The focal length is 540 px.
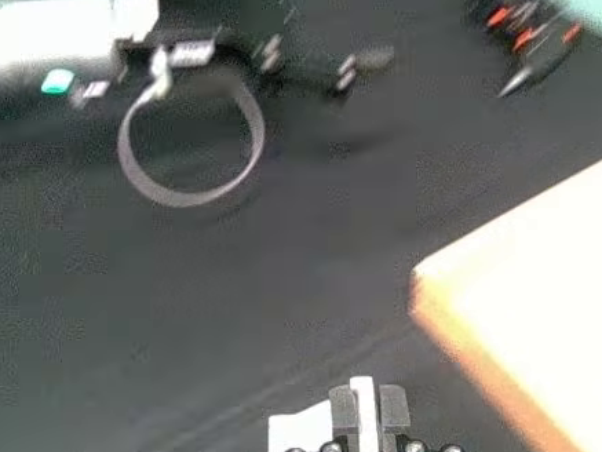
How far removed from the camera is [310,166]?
0.39 metres

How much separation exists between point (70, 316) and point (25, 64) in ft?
0.46

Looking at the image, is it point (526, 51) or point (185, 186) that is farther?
point (526, 51)

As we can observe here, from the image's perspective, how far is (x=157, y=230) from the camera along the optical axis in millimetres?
357

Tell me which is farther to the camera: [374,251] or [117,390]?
[374,251]

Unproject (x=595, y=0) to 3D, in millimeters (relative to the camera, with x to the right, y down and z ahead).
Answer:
(450, -344, 791)

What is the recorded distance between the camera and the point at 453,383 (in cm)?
27.0

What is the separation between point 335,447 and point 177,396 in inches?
6.37

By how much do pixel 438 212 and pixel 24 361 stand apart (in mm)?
257

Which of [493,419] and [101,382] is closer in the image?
[493,419]

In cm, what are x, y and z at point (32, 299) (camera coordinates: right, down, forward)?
(-15.8, 4.3, 32.7)

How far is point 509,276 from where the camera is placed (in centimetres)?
30.8

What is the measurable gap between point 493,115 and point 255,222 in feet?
0.68

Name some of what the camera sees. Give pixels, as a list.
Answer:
- angle iron (365, 427)

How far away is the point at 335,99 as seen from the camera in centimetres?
30.7

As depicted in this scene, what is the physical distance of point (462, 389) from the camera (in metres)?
0.27

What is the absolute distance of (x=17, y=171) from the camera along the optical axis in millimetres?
407

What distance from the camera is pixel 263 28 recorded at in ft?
0.96
